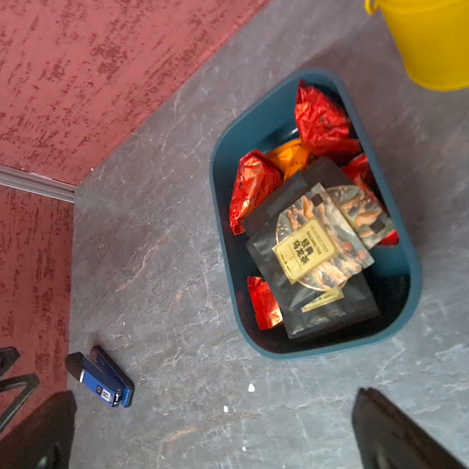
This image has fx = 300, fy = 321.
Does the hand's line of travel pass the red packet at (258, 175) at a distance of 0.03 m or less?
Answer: no
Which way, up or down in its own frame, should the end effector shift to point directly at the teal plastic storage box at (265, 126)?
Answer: up
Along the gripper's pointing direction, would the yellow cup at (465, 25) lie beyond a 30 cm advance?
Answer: no
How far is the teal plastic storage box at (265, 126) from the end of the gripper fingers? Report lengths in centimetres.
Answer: approx. 31.6 cm
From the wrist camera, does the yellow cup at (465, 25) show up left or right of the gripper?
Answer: right
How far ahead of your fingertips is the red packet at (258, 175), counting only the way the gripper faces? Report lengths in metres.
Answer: approx. 0.254 m
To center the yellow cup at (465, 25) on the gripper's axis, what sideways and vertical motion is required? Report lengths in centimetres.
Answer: 17.0 cm right, then 11.6 cm up
